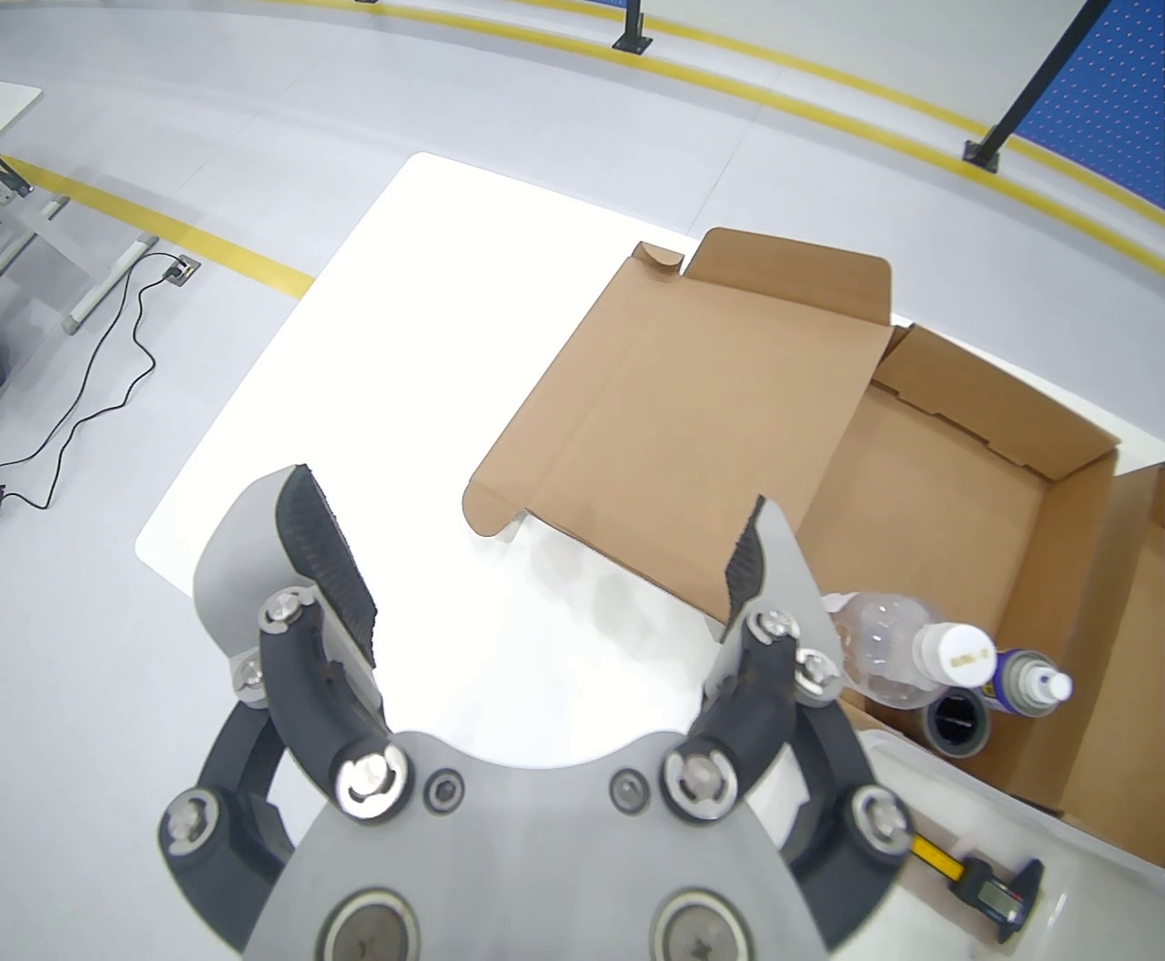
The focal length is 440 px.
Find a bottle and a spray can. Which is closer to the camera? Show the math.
Bottle: at (904, 655), depth: about 22.3 cm
Spray can: at (1017, 682), depth: about 26.5 cm
Depths: 22.3 < 26.5
Answer: bottle
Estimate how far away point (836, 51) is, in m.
1.684
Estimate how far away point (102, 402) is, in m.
1.421
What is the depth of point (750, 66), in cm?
169.8
